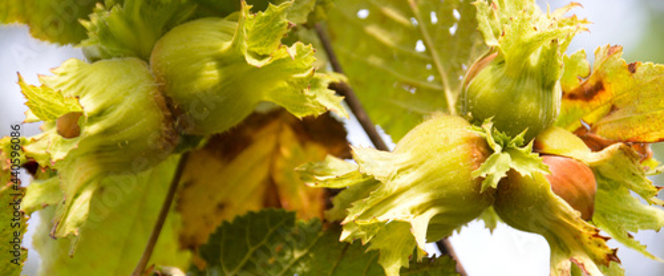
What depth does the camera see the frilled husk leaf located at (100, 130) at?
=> 0.195 m.
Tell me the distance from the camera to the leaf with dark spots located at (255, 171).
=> 0.261 m.
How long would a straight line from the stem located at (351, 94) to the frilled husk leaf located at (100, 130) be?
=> 0.076 m.
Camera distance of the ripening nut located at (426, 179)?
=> 0.200 m.
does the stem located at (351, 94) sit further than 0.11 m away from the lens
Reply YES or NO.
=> YES.
